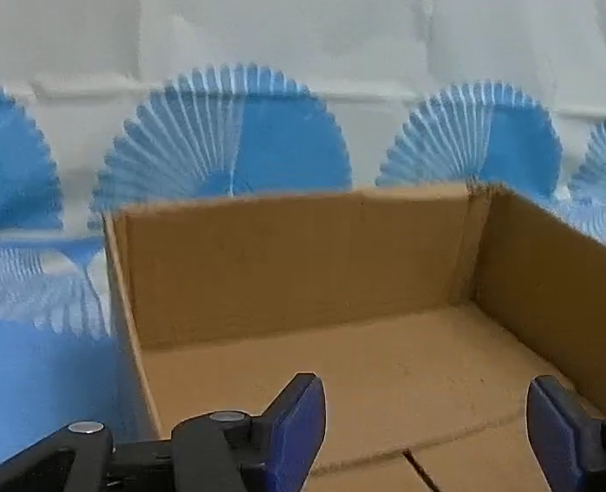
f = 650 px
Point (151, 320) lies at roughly 41.3cm from the camera.
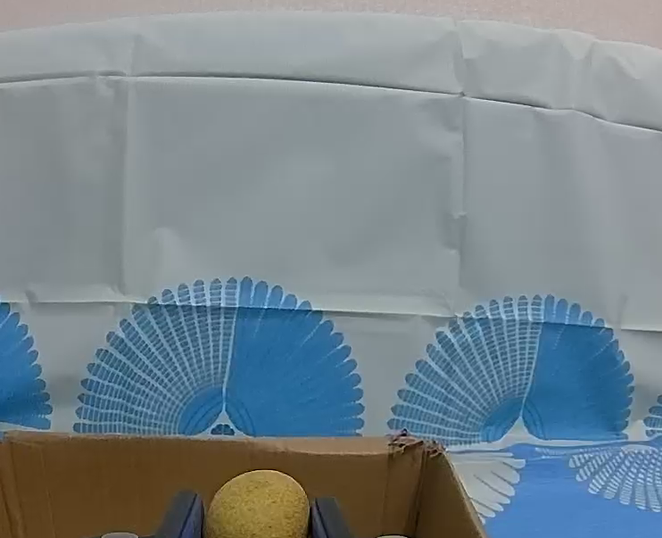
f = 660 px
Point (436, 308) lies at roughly 63.8cm from the camera.
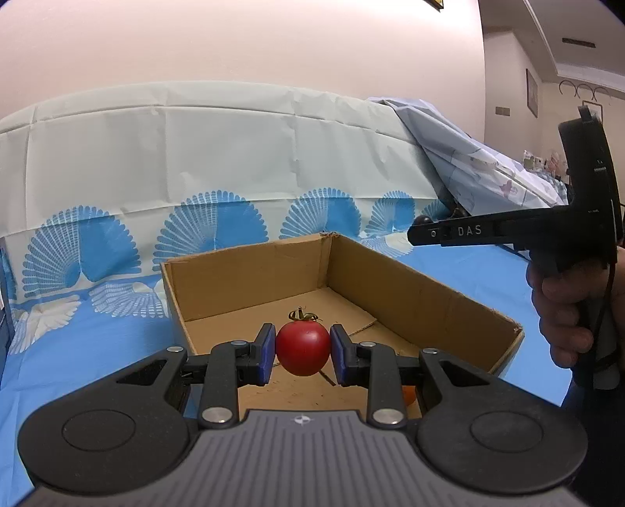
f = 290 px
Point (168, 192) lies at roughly 53.4cm from the camera.
